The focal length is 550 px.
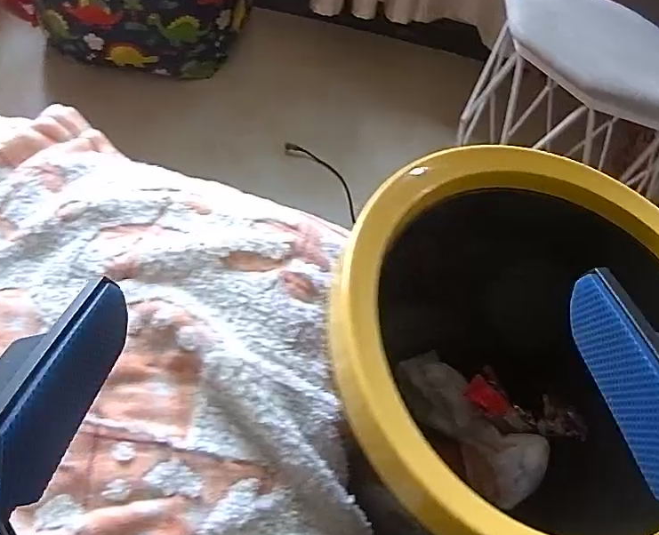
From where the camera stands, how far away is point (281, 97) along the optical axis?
1.163 metres

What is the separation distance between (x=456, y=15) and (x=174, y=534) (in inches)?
51.93

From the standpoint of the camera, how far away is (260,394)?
0.791 feet

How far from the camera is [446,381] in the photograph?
43.9 centimetres

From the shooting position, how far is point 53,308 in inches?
9.68

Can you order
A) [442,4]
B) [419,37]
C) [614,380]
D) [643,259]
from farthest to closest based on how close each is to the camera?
[419,37]
[442,4]
[643,259]
[614,380]

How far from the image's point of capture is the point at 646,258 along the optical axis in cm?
33.7

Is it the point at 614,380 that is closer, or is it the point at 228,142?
the point at 614,380

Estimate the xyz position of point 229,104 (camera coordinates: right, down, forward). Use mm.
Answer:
(-218, -345, 1124)

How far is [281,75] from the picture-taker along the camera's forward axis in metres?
1.204

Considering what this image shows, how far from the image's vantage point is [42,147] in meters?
0.310

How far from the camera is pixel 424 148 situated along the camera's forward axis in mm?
1141

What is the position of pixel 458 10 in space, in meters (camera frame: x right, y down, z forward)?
(0.323, -0.625, 1.216)

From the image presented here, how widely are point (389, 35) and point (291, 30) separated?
261 millimetres

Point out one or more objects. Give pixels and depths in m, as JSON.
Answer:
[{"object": "blanket", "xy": [4, 210], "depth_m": 0.272}]

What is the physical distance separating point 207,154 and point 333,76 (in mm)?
394

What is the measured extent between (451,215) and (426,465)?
0.573 feet

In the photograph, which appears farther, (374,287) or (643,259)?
(643,259)
